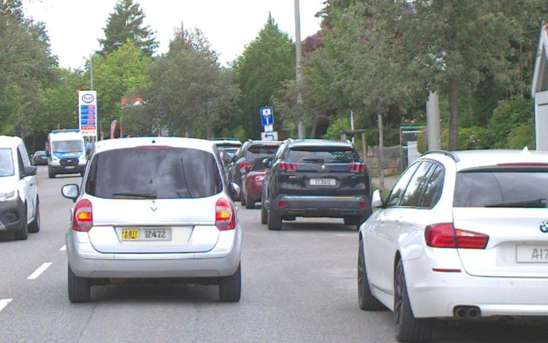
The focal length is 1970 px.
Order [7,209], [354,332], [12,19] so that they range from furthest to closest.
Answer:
[12,19] > [7,209] > [354,332]

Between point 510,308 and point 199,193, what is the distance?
170 inches

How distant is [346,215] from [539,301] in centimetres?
2035

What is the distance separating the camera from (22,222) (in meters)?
32.6

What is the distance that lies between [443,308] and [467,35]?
67.4ft

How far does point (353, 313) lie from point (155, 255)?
1877mm

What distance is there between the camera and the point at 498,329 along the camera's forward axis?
49.0 feet

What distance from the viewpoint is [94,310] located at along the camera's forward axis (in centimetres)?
1810

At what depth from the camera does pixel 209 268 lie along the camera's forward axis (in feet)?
57.9

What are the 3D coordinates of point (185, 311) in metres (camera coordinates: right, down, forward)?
(-0.81, 1.27, 17.98)

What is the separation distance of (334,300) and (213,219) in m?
2.27

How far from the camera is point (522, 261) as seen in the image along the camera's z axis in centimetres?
1384

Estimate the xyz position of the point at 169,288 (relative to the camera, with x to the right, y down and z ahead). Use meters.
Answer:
(-0.97, 1.08, 18.31)

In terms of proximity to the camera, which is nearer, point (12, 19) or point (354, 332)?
point (354, 332)

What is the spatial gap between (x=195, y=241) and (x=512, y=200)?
14.4 feet

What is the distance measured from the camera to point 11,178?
109 ft

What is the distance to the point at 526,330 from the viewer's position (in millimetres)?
14740

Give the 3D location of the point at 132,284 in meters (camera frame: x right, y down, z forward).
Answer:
(-1.28, 1.01, 17.70)

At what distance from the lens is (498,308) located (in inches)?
553

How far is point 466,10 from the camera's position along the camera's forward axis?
1311 inches

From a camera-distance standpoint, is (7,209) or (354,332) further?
(7,209)

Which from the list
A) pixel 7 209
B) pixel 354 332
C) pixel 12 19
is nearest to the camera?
pixel 354 332
